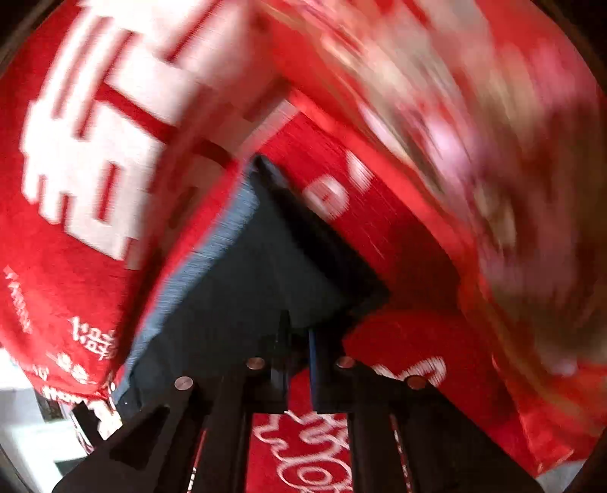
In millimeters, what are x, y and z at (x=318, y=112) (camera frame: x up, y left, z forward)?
(122, -17, 167)

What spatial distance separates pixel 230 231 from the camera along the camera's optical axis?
17.8 centimetres

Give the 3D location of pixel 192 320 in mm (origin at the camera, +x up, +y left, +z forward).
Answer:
(-54, 94, 187)

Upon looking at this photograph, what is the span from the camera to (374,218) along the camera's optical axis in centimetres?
15.0

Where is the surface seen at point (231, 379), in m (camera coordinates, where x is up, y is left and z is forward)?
(-0.041, 0.023, 0.070)

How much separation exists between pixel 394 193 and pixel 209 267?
153 millimetres

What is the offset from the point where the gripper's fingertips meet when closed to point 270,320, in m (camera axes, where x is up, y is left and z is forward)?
(-0.004, 0.020, 0.021)

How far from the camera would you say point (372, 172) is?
0.492ft

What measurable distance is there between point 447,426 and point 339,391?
1.46 inches

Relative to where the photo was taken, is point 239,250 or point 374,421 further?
point 239,250

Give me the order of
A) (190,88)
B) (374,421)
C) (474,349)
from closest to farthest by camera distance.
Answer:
1. (374,421)
2. (474,349)
3. (190,88)

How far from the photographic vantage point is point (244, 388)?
0.066 meters

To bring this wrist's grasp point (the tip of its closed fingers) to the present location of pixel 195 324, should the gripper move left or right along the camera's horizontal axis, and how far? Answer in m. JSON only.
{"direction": "left", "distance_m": 0.091}

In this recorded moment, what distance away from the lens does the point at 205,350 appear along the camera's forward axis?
0.176m

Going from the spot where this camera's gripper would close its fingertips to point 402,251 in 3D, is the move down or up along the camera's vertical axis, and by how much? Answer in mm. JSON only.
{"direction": "up", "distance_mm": 41}

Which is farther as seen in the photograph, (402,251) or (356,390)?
(402,251)

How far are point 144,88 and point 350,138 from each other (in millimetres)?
192

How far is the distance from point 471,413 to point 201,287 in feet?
0.772

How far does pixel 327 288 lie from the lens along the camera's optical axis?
0.118 m

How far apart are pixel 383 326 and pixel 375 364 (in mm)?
27

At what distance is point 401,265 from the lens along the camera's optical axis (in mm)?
141

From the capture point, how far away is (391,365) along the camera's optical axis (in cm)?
13.3

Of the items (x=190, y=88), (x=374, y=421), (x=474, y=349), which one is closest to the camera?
(x=374, y=421)

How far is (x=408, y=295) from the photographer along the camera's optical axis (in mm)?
137

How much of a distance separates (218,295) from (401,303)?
0.135 m

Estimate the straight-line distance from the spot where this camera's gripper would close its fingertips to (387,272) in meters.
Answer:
0.065
